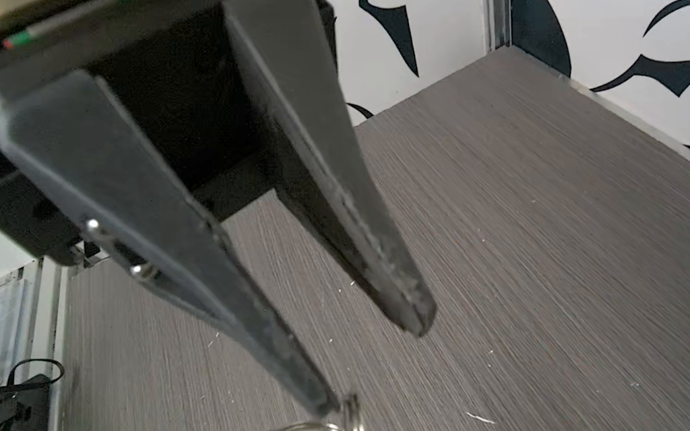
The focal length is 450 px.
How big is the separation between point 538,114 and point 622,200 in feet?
0.552

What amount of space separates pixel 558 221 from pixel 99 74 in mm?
453

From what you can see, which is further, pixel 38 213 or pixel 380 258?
pixel 38 213

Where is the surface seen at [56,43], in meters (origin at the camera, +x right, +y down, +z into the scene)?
(-0.062, -0.035, 0.104)

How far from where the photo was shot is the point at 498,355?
38.8 centimetres

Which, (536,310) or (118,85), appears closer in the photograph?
(118,85)

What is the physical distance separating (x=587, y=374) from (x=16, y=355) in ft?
2.106

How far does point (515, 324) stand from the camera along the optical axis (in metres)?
0.401

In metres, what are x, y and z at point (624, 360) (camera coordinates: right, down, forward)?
(0.231, 0.113, 0.352)

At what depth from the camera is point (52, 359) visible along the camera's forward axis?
0.525m

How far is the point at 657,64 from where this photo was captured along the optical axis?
1.633ft

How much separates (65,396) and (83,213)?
52.2cm

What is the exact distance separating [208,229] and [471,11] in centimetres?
73.6

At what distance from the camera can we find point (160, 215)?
0.300ft

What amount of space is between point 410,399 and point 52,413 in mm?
390

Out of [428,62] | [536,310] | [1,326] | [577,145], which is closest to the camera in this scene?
[536,310]

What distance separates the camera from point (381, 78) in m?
0.733

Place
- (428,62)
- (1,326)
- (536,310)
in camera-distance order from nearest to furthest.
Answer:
(536,310), (1,326), (428,62)

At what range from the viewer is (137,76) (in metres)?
0.108

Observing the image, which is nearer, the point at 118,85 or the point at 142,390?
the point at 118,85

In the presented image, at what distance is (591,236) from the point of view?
43.6 centimetres

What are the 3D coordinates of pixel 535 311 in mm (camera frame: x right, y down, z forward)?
(177, 84, 403)

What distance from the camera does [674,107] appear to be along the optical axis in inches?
19.56
